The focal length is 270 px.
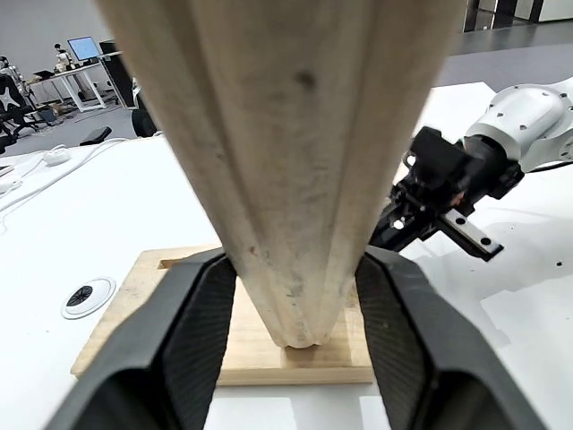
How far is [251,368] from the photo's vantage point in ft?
0.613

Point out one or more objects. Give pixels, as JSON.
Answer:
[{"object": "monitor", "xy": [81, 47]}]

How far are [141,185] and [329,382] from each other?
491 mm

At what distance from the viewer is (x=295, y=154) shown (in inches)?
1.94

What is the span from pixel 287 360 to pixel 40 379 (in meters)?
0.238

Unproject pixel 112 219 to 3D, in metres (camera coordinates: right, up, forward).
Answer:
(-0.290, 0.023, 0.438)

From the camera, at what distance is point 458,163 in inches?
6.35

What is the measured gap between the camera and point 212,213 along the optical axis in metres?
0.064

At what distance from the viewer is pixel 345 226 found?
0.217 feet

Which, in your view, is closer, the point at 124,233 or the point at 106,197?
the point at 124,233

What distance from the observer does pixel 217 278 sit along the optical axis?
0.077m

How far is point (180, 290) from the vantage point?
66mm

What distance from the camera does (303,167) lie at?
5.2 cm

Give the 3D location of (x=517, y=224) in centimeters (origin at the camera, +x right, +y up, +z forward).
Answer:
(23.3, 1.0, 28.1)

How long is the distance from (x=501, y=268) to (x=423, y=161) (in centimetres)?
14.8

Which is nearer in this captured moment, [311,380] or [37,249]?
[311,380]

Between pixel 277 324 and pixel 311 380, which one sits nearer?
pixel 277 324

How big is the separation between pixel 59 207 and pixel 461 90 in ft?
2.781
